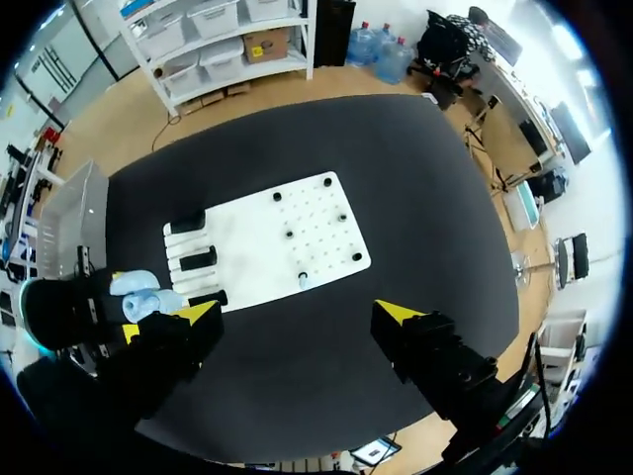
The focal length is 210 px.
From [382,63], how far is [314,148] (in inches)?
67.66

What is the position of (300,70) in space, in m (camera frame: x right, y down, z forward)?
(-0.031, -1.373, 1.411)

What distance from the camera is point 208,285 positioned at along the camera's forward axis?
274 mm

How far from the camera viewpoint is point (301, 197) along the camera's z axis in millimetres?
310

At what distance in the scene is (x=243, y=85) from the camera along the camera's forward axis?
1.29 m

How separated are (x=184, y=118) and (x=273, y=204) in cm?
157.6

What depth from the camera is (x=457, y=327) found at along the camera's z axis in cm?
27.0

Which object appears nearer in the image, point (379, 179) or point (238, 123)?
point (379, 179)

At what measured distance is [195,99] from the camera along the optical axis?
1278mm

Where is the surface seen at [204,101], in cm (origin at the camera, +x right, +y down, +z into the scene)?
(-77.9, -101.4, 127.5)

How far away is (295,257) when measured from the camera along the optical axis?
28.8 cm

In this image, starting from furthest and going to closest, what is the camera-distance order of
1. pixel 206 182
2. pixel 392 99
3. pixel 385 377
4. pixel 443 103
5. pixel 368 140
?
pixel 443 103 → pixel 392 99 → pixel 368 140 → pixel 206 182 → pixel 385 377

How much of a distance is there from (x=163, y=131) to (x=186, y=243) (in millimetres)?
1578

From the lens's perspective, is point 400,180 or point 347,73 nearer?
point 400,180

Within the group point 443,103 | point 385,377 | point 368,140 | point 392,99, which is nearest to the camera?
point 385,377

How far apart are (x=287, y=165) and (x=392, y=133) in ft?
0.73

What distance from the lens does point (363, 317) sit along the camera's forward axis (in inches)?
10.88

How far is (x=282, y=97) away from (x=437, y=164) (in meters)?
1.37

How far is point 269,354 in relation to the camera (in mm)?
260

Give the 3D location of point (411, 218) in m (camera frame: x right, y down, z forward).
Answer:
(0.179, -0.021, 0.315)

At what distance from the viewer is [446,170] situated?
0.34 metres

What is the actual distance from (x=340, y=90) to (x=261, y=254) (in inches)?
62.92

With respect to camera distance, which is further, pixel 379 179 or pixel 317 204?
pixel 379 179
